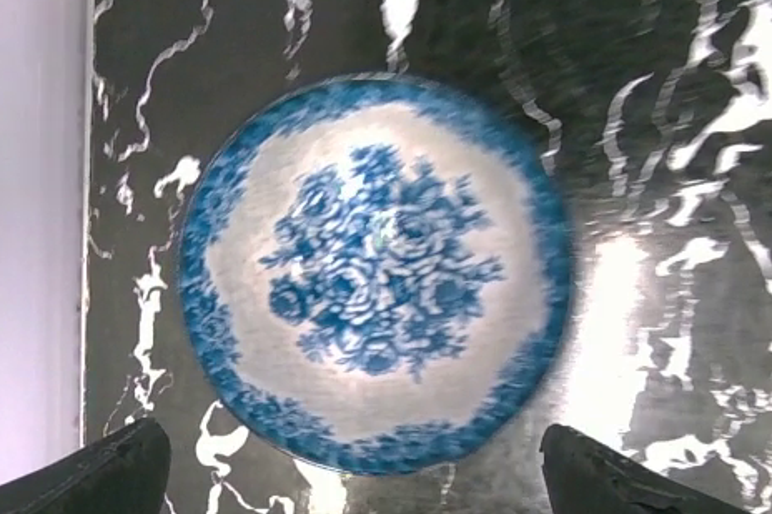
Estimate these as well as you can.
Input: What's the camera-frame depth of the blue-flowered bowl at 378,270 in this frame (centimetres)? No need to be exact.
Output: 23 centimetres.
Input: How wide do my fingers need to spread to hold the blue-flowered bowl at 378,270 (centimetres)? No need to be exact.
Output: 11 centimetres.
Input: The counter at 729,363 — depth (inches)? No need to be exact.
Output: 9 inches.
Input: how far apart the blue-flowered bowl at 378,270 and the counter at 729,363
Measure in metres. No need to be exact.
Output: 0.14 metres.
